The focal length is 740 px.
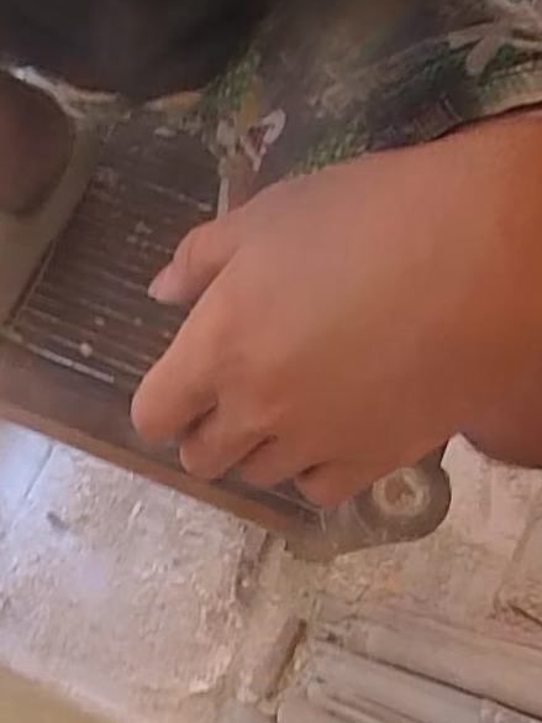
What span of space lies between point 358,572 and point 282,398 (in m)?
0.760

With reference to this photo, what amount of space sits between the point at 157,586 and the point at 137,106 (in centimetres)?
60.1

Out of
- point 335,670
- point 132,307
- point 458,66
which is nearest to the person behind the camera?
point 458,66

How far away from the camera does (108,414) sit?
2.018 ft

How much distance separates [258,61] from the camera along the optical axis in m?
0.431

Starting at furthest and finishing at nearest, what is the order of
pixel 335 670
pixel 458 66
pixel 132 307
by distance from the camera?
pixel 335 670
pixel 132 307
pixel 458 66

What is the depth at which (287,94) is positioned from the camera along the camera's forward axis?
1.354 ft

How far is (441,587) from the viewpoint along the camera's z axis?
90.5 centimetres

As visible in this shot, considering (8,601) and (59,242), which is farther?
(8,601)

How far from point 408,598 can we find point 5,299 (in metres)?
0.595

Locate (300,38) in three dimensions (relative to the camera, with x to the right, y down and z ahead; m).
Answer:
(0.015, -0.169, 0.418)

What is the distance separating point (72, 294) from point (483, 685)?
526 millimetres

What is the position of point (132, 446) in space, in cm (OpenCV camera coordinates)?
(-11.7, 7.2, 61.2)

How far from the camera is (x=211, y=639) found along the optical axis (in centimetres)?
86.6

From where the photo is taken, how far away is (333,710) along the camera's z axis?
0.751 metres

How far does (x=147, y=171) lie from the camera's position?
688mm

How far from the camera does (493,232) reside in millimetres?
166

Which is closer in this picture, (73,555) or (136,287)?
(136,287)

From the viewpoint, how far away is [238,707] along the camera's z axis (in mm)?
833

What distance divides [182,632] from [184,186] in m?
0.521

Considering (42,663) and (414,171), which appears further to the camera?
(42,663)

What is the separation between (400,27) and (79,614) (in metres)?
0.728

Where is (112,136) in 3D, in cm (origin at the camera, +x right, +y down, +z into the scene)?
(-14.3, -20.0, 68.7)
